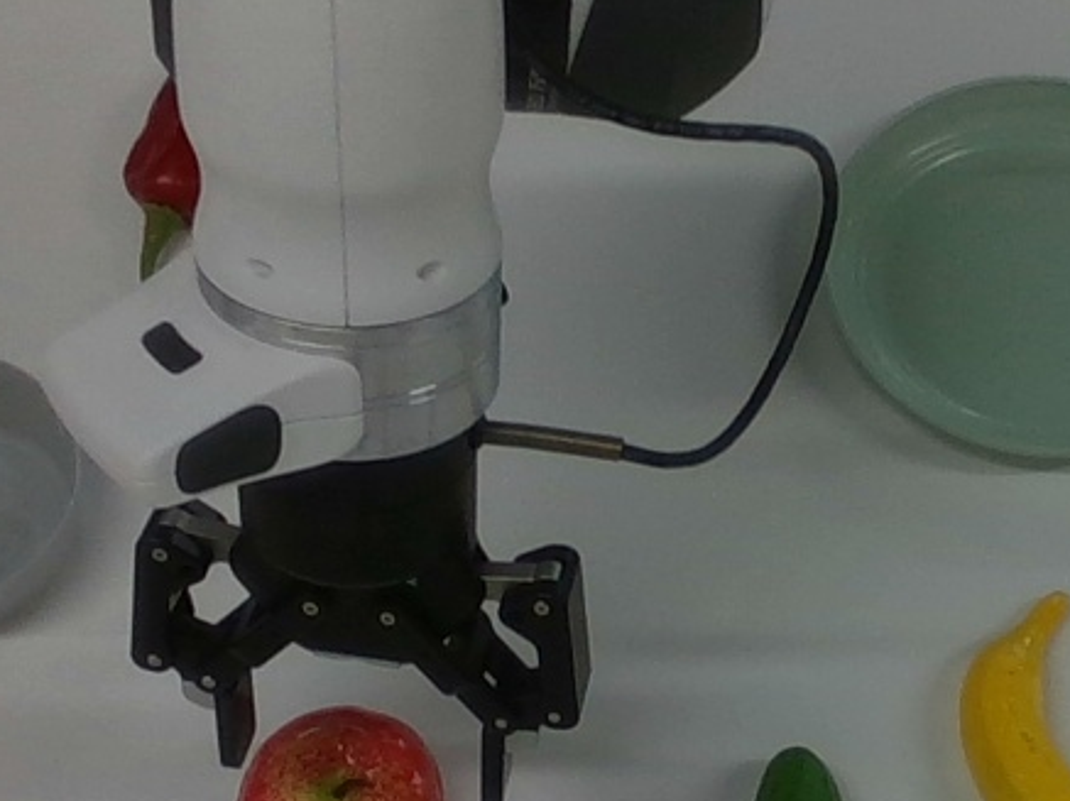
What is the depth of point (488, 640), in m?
0.731
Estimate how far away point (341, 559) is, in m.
0.657
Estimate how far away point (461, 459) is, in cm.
65.8
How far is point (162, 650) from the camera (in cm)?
72.8
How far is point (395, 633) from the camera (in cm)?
69.9
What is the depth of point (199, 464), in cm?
59.5
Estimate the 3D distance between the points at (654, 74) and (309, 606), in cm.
19.9
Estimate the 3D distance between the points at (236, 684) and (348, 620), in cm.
6.1
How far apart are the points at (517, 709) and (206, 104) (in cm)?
24.4
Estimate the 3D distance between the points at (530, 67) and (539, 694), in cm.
20.3
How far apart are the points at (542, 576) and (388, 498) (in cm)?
7.1
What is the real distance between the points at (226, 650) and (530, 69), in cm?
21.9
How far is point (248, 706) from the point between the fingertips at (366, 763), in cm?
4.5
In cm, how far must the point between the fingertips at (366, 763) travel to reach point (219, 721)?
5.4
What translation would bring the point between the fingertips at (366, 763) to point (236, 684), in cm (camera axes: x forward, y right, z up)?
-2.4, -4.1, 2.9
